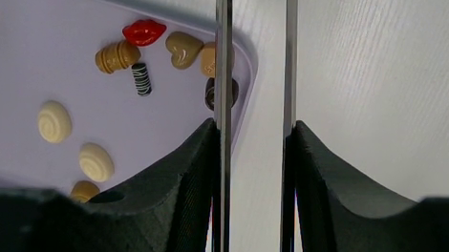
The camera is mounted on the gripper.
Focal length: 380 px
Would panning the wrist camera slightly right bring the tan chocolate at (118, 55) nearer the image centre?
No.
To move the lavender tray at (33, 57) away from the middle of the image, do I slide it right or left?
Left.
